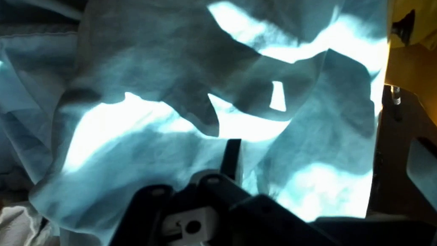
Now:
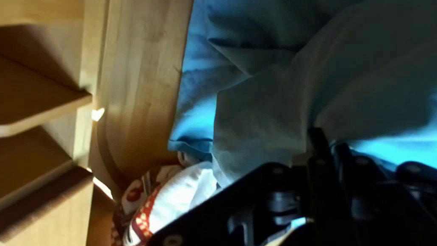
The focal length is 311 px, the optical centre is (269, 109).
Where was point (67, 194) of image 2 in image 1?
out of view
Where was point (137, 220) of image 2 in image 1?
out of view
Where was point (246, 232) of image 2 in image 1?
on the gripper
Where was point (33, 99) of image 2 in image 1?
out of view
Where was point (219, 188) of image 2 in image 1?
[48, 226]
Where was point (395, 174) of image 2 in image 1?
on the gripper
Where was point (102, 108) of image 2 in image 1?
out of view
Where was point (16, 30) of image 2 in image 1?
out of view
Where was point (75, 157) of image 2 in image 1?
out of view
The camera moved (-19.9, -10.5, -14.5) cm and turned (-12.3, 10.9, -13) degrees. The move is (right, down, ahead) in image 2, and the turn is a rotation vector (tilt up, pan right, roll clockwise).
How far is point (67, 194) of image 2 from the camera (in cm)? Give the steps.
Match in image 1: out of view, so can't triangulate
Estimated depth ≈ 25.7 cm
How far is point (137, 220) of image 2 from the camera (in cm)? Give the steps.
Match in image 1: out of view, so can't triangulate
Estimated depth ≈ 39.0 cm
